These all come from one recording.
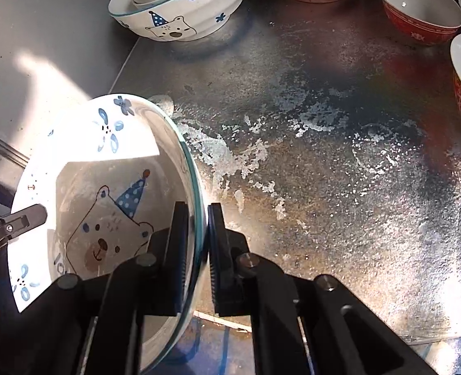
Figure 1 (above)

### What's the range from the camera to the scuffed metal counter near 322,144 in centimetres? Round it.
20 centimetres

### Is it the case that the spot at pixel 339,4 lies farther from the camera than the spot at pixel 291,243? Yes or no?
yes

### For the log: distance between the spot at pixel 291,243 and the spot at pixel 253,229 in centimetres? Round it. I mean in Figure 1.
3 centimetres

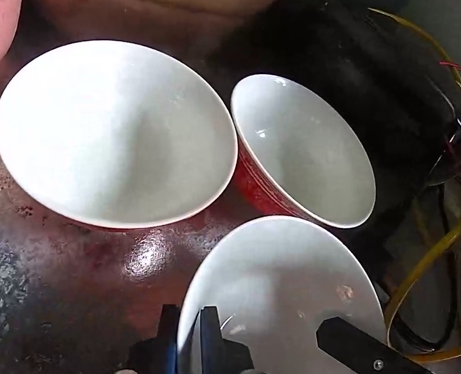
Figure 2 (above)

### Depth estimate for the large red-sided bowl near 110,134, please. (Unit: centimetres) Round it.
16 centimetres

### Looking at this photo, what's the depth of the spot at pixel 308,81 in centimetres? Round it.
27 centimetres

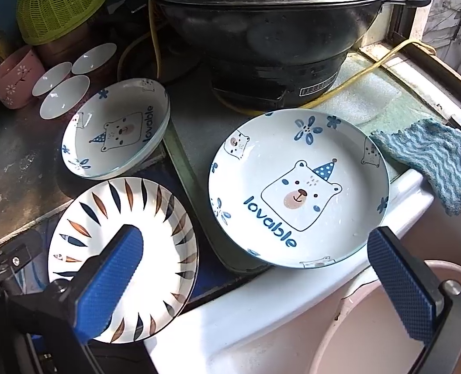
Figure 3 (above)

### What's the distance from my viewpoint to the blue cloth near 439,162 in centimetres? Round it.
26 centimetres

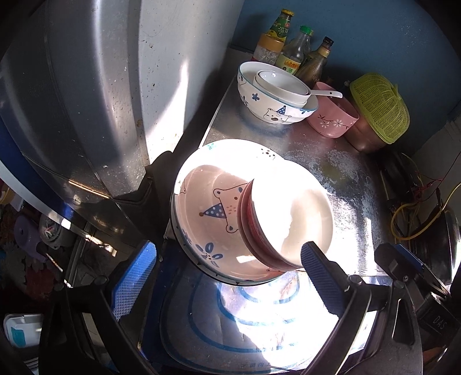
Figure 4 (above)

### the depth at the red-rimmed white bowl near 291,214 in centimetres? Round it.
20 centimetres

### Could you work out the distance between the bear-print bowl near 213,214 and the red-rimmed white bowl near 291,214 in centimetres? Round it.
9 centimetres

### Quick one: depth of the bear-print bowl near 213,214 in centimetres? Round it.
21 centimetres

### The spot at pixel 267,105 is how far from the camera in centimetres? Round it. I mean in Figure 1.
22 centimetres

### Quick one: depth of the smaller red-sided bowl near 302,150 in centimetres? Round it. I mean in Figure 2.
23 centimetres

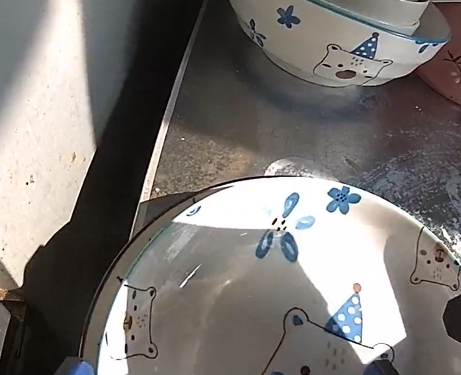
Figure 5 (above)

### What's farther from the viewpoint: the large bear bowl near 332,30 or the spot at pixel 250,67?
the spot at pixel 250,67

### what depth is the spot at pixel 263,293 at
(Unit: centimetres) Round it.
17 centimetres

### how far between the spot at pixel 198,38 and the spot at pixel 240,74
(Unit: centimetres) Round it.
6 centimetres

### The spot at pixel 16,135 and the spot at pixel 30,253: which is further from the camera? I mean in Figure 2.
the spot at pixel 30,253

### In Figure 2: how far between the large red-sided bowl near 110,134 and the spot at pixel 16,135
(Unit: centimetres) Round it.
6 centimetres

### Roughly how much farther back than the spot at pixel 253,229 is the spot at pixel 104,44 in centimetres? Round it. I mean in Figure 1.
14 centimetres

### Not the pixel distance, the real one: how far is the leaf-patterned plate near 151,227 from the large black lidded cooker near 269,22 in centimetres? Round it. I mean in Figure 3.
25 centimetres

